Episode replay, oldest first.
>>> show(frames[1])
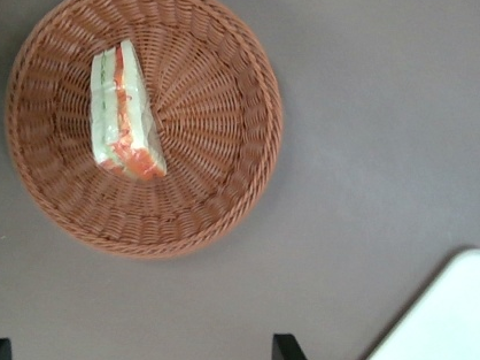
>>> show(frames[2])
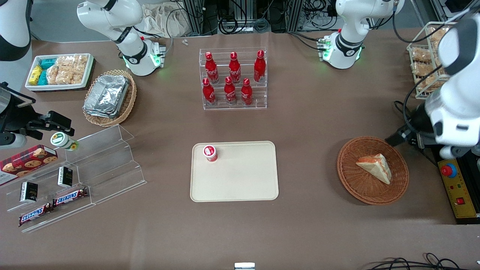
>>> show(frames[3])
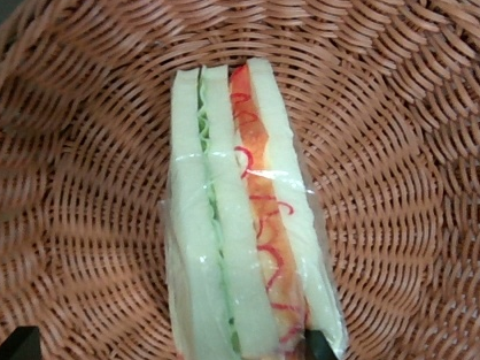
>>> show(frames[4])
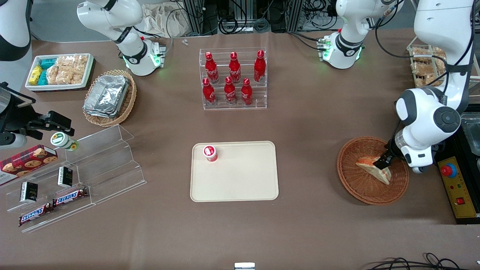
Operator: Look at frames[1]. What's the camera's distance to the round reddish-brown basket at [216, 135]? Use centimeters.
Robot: I'd estimate 51.0 centimeters.
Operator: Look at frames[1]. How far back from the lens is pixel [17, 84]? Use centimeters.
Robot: 45.2 centimeters, roughly.
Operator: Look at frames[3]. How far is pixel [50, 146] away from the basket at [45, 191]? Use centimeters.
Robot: Approximately 2.5 centimeters.
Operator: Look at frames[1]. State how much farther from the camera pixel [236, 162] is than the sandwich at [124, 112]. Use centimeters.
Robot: Close to 10.4 centimeters.
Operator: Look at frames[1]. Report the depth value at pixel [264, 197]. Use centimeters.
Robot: Depth: 53.9 centimeters.
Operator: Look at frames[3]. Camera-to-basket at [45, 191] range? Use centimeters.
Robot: I'd say 23.3 centimeters.
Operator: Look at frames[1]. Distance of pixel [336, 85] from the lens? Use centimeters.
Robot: The depth is 52.1 centimeters.
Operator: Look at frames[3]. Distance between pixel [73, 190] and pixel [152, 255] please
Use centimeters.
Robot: It comes to 5.6 centimeters.
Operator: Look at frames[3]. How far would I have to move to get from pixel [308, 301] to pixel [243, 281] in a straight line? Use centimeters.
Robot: 2.2 centimeters
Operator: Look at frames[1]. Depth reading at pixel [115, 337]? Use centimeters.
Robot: Estimated at 56.0 centimeters.
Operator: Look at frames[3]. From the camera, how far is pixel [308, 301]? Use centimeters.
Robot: Somewhere near 14.7 centimeters.
